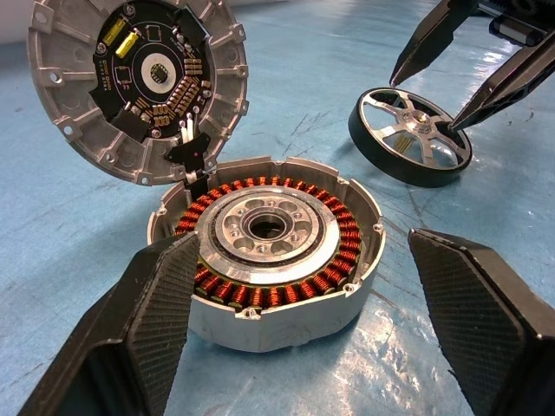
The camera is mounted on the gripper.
What's the distance to the lid at [140, 85] from the camera position? (Unit: inches)
5.1 in.
From the camera, how far is the motor housing at [267, 251]? (Unit: inches)
5.1 in.
What's the camera depth reading for point [16, 248]? (Unit: inches)
6.2 in.
closer to camera: point [47, 204] or point [506, 354]?
Point [506, 354].
